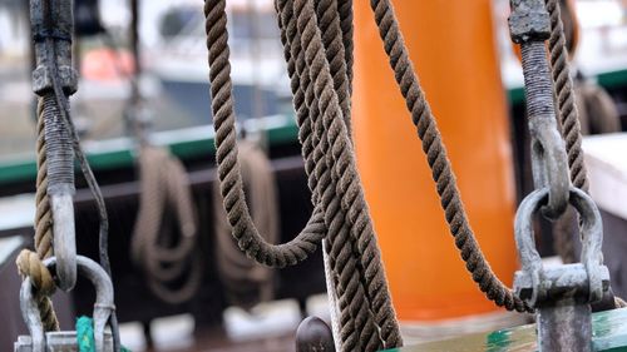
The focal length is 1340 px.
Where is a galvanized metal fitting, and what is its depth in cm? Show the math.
Location: (567, 274)
Endpoints: (547, 188), (563, 298)
Span in pixels = √((563 − 547)² + (298 − 188)²) = 111 px
Actual span ≈ 12.5 cm
Depth = focal length × actual span / span in pixels = 1340 × 12.5 / 111 = 150.9 cm
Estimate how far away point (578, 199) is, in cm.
151.6
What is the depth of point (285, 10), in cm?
176.2
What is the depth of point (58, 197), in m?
1.531
